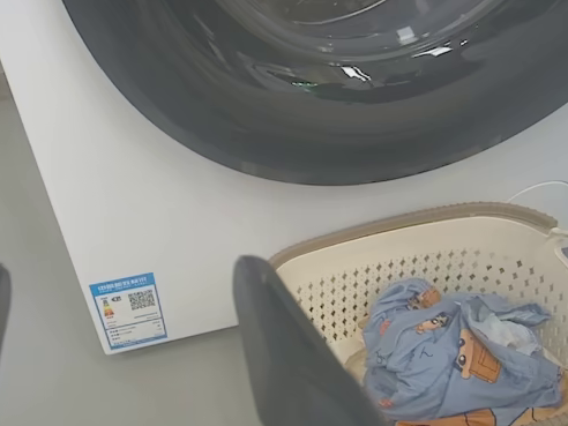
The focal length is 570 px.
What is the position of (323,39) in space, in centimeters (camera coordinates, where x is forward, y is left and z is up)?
(48.9, -3.1, 14.3)

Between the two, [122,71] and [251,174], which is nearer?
[122,71]

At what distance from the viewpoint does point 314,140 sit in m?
0.47

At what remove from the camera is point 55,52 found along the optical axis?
38.5 cm

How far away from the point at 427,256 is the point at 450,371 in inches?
5.10

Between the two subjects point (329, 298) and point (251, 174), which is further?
point (329, 298)

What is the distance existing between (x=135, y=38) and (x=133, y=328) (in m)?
0.33

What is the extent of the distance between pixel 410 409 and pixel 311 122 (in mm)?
256

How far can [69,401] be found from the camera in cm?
58.7

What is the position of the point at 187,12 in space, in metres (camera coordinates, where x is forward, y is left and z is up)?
(0.388, 0.066, 0.139)

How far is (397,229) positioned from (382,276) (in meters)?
0.05

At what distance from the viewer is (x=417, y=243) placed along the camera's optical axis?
616 mm

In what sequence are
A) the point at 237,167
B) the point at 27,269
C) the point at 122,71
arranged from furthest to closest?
the point at 27,269, the point at 237,167, the point at 122,71

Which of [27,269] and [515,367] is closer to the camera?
[515,367]

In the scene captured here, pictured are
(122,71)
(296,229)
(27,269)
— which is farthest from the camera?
(27,269)

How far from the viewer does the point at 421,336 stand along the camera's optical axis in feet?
1.80

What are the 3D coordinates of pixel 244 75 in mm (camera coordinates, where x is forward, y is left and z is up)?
(426, 30, 101)

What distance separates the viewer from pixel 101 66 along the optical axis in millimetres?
377

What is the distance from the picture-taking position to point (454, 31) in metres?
0.50

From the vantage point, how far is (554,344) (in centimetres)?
60.3

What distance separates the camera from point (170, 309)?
1.925 feet

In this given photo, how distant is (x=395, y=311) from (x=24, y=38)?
42.3 cm

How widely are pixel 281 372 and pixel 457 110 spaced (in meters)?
0.45
